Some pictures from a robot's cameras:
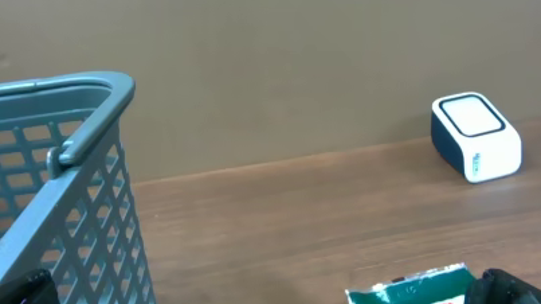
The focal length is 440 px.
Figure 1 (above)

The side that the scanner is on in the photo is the right.
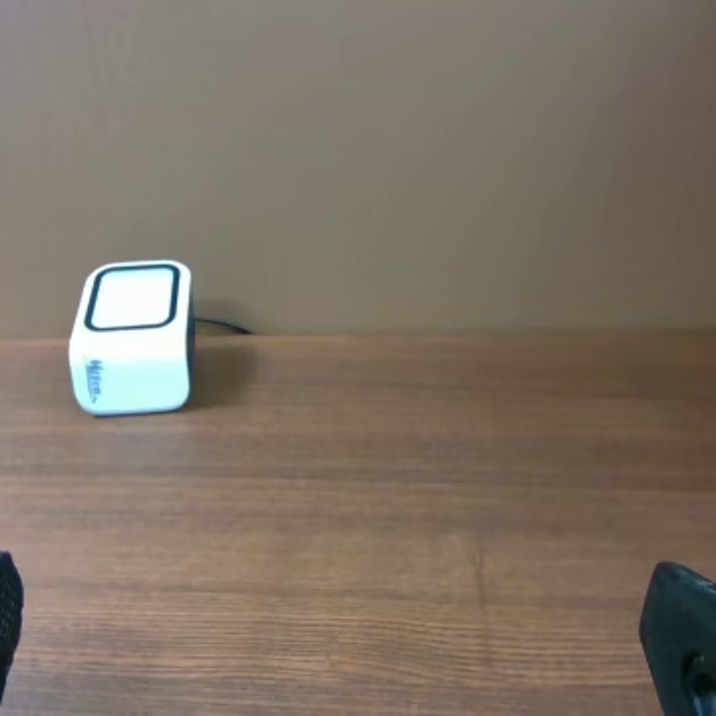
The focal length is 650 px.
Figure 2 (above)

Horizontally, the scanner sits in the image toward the left.
